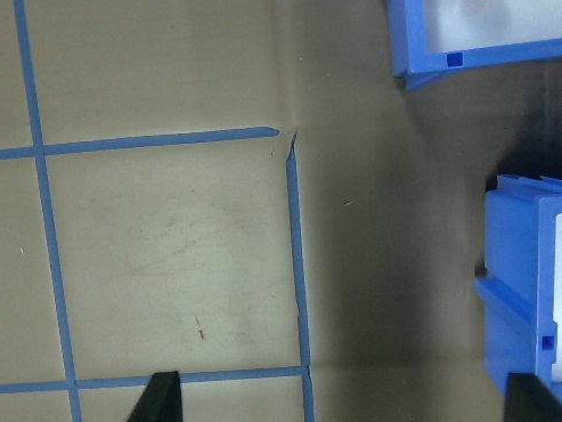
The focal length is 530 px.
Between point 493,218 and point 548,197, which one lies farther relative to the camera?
point 493,218

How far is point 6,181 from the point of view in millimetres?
520

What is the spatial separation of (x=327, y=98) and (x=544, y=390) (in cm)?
39.4

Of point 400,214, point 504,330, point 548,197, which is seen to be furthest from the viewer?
point 400,214

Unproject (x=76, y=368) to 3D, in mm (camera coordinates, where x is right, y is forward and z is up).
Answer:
(-208, 541, -161)

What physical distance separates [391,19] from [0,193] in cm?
40.7

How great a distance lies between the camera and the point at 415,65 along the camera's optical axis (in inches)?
13.67

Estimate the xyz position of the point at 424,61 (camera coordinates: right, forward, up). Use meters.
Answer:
(0.095, 0.347, 0.099)

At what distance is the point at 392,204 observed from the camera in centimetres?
49.9

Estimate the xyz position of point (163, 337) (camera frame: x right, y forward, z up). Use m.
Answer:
(-0.118, 0.531, -0.127)

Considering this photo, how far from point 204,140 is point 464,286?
11.25 inches

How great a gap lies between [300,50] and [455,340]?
0.315 m

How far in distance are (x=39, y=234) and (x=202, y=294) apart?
6.75 inches

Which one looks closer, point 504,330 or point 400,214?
point 504,330

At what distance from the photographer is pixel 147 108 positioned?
0.503 meters

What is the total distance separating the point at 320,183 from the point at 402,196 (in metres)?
0.079

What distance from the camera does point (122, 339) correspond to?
53.4 cm

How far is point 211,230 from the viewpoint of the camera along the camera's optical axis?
514 millimetres

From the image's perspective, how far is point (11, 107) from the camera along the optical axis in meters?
0.510

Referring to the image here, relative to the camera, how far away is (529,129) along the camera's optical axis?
48.2 cm

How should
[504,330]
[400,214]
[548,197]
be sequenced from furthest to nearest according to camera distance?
1. [400,214]
2. [504,330]
3. [548,197]

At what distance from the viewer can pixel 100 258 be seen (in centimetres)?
52.4

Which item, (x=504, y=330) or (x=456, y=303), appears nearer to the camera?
(x=504, y=330)
